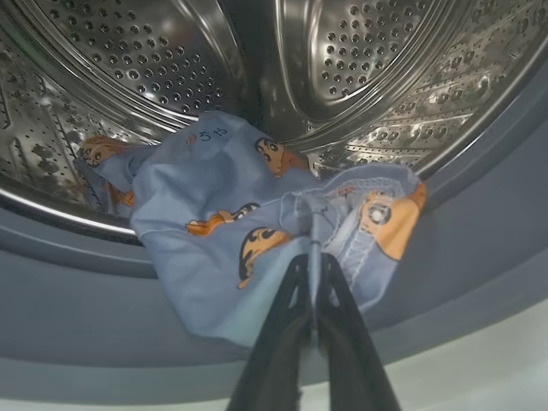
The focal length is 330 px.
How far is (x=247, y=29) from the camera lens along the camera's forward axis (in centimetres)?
33.4

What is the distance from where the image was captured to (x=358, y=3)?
32.5 centimetres

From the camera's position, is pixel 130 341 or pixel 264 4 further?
pixel 264 4

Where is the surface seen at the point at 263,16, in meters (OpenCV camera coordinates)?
(-0.010, -0.180, 0.319)

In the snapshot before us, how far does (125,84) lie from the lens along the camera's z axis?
0.389 meters

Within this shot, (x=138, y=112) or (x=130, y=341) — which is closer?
(x=130, y=341)

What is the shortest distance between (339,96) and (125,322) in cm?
32.0

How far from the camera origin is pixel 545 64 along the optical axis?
0.370 feet

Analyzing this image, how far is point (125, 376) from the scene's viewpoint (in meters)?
0.126

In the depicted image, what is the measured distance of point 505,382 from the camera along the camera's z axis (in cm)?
13.4

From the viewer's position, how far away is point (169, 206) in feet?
0.589

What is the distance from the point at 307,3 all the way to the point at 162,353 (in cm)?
31.8

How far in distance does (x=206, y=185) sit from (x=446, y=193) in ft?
0.405

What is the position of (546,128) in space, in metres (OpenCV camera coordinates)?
(0.100, -0.029, 0.109)

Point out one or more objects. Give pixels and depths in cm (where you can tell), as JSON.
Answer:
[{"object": "drum", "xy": [324, 50], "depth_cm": 34.7}, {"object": "hanging garment", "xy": [216, 218]}]

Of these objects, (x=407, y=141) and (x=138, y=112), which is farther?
(x=138, y=112)

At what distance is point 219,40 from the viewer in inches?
13.87

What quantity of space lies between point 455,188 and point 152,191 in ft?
0.495
